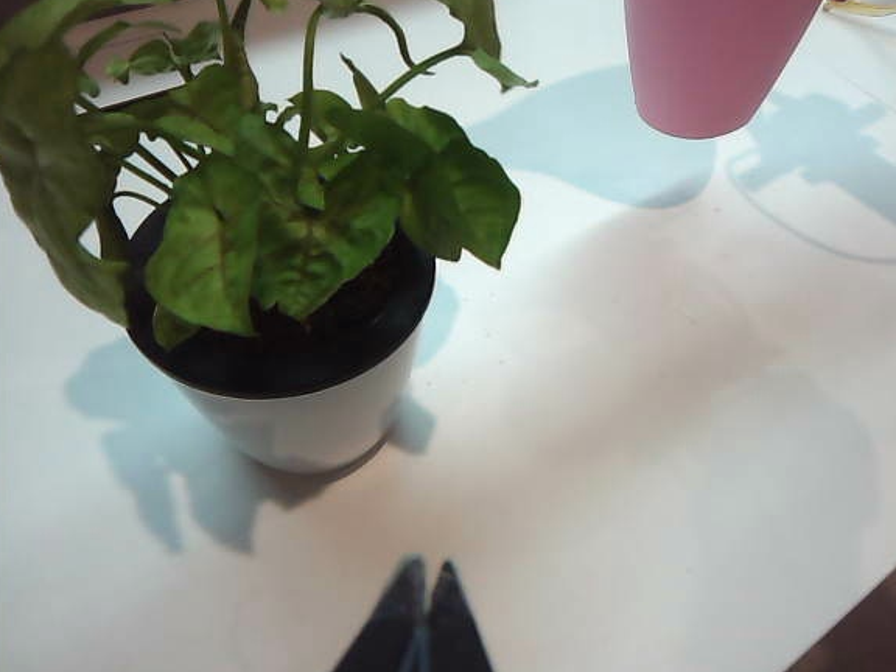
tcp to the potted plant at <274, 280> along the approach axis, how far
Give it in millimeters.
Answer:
The potted plant at <274, 280> is 137 mm ahead.
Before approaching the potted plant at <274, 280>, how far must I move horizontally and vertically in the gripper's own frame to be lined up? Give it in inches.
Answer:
Move the gripper 2.5 in to the left and 0.9 in down.
